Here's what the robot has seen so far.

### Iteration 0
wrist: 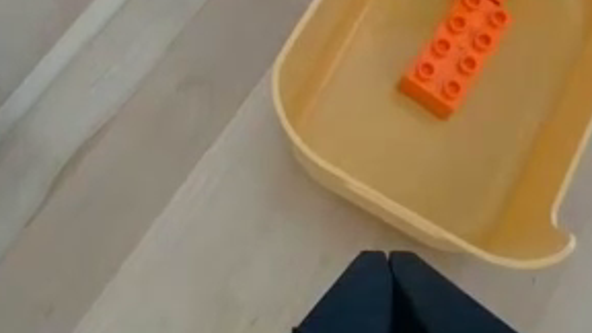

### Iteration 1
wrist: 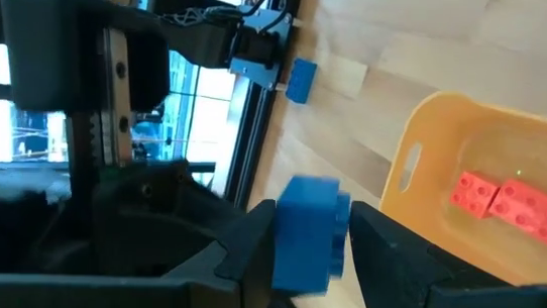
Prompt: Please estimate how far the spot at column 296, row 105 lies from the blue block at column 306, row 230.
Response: about 45.8 cm

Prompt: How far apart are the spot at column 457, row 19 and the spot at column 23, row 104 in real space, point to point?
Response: about 35.8 cm

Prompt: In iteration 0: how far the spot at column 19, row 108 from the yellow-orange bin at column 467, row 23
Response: about 23.5 cm

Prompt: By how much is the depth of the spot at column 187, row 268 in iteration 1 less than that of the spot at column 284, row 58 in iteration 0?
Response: 20.9 cm

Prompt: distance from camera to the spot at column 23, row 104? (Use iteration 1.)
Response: about 10.9 cm

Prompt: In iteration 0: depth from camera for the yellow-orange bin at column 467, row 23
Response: about 35.0 cm

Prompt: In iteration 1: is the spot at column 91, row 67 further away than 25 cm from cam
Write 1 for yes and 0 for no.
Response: 0

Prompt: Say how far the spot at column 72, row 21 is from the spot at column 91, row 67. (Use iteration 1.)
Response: about 1.9 cm

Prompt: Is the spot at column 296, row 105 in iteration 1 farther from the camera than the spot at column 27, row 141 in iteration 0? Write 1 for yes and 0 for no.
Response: 1

